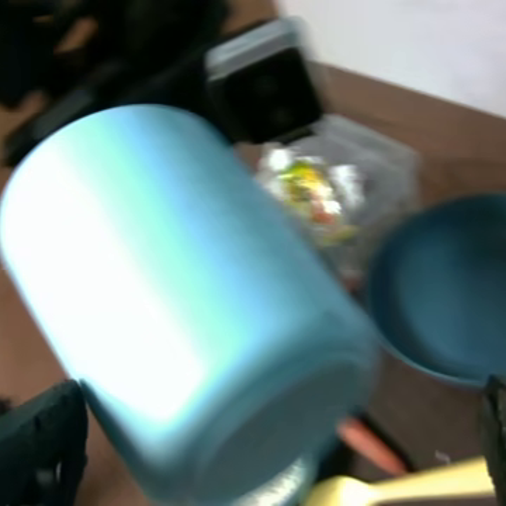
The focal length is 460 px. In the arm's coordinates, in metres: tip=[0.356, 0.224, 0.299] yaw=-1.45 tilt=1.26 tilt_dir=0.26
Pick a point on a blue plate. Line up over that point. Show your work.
Blue plate: at (498, 280)
Spot straight below the gripper: (273, 418)
Error right in the picture ≈ 0.100 m
Error up in the picture ≈ 0.251 m
Picture right, in the arm's axes = (cos(yaw), sin(yaw)) = (cos(-1.45), sin(-1.45)) = (0.121, -0.993)
Picture up, in the arm's axes = (-sin(yaw), cos(yaw)) = (0.993, 0.121)
Move = error right * picture right + error up * picture up = 0.100 * (0.121, -0.993) + 0.251 * (0.993, 0.121) = (0.261, -0.069) m
Goal = tip + move = (0.356, 0.224) + (0.261, -0.069) = (0.617, 0.155) m
Length of the move = sqrt(0.261^2 + (-0.069)^2) = 0.270 m
Lined up already (within 0.02 m)? 0.270 >= 0.02, so no
